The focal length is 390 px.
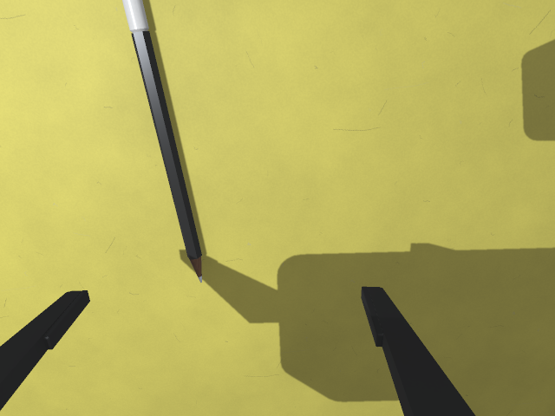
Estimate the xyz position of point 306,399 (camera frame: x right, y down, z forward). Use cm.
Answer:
(1.8, 12.0, 24.2)

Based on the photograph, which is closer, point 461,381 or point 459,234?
point 459,234

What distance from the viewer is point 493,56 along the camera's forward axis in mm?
166

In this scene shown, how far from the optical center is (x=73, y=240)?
0.642 feet

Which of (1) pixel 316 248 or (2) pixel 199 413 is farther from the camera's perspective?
(2) pixel 199 413

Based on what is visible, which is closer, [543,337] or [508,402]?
[543,337]

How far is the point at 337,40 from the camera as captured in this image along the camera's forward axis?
0.16 metres

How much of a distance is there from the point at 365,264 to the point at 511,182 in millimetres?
81

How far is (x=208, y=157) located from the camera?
0.18 metres

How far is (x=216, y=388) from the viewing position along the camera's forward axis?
0.24 metres

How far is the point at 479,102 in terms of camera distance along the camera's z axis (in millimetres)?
173

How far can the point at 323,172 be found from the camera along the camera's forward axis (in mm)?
185

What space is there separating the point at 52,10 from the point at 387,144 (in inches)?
5.99

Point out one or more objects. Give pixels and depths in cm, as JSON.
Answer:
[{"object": "pencil", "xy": [163, 128], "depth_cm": 16.8}]

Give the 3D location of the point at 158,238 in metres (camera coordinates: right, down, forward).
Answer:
(-0.061, 0.016, 0.196)

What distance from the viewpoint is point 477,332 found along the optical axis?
224mm

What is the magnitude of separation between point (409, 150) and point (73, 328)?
0.668 ft

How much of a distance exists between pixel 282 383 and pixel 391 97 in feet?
0.58
